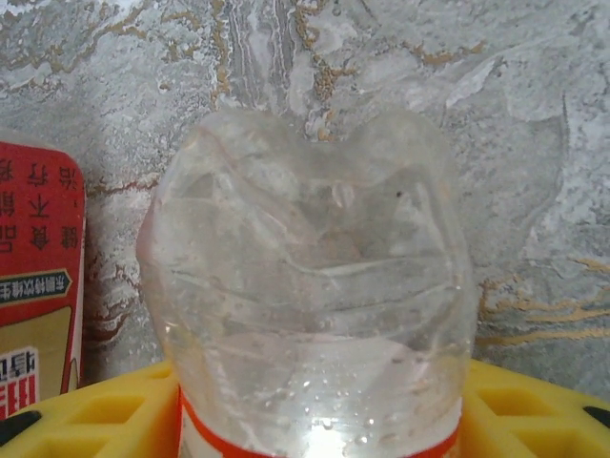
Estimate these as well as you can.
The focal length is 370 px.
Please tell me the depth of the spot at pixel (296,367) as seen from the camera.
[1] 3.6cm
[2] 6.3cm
[2]

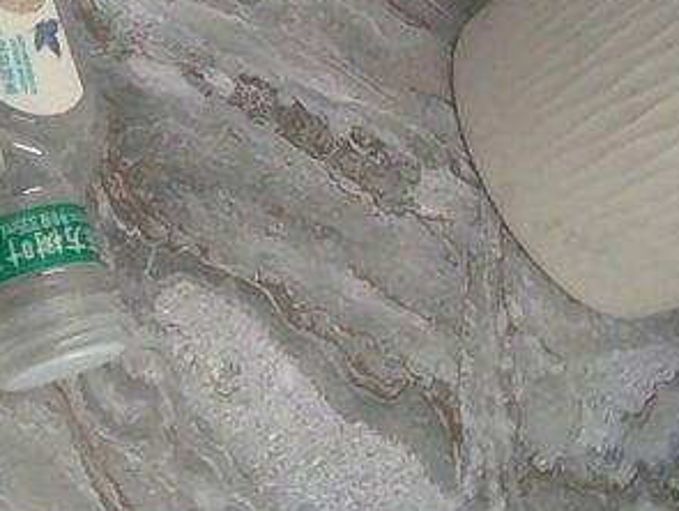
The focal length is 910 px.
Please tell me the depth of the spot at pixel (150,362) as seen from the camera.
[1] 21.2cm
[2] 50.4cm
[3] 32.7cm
[3]

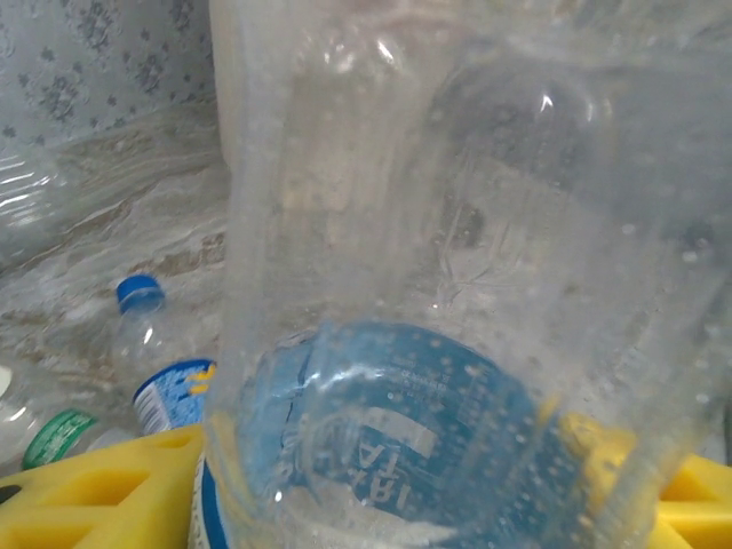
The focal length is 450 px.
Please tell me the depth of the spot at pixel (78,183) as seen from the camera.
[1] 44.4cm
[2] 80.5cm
[1]

